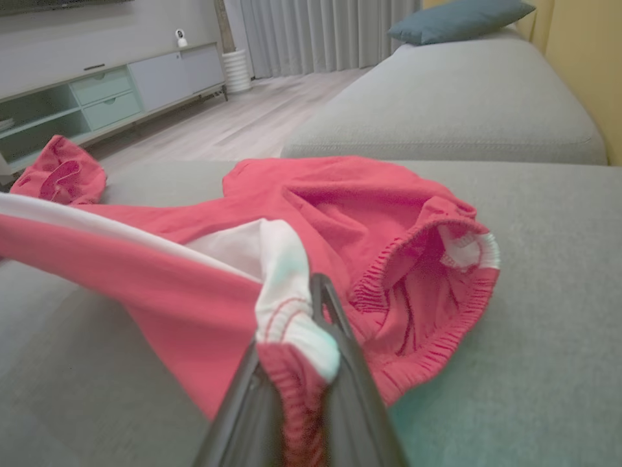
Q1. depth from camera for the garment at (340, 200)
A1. 250 mm

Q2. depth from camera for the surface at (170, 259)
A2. 147 mm

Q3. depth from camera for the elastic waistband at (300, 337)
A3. 68 mm

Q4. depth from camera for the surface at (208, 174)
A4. 449 mm

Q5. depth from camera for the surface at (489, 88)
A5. 663 mm

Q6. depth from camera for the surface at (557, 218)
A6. 237 mm

